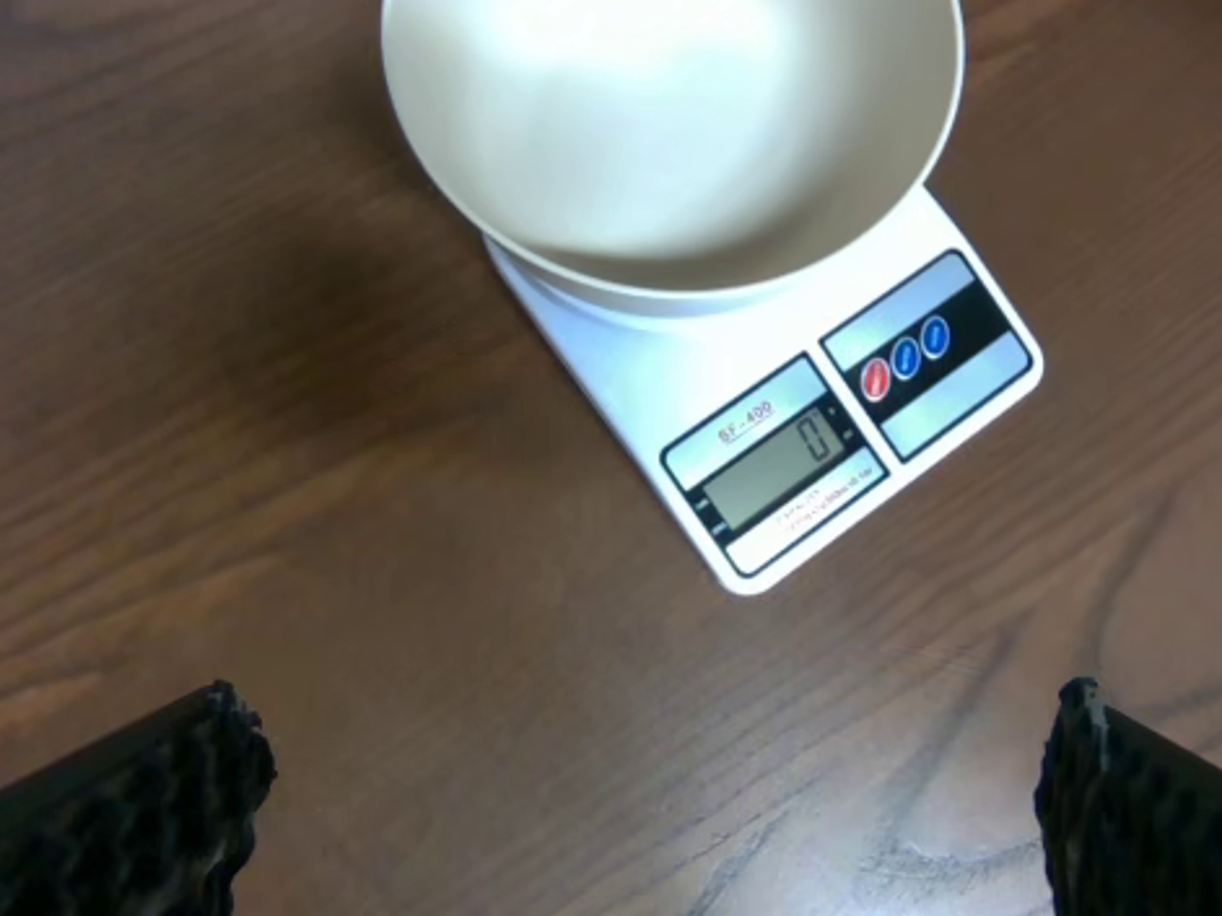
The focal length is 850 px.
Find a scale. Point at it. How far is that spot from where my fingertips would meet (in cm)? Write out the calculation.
Where the fingertips would meet: at (651, 748), depth ≈ 9.5 cm
Scale: at (784, 406), depth ≈ 30.6 cm
Forward = object depth − fingertip depth = 30.6 − 9.5 = 21.1 cm
Right of the fingertips ≈ 4.6 cm
Down from the fingertips ≈ -5.0 cm
Total distance = √(forward² + right² + down²) = √(21.1² + 4.6² + (-5.0)²) = 22.2 cm
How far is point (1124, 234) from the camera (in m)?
0.349
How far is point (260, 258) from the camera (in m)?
0.326
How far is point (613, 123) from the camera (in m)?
0.302
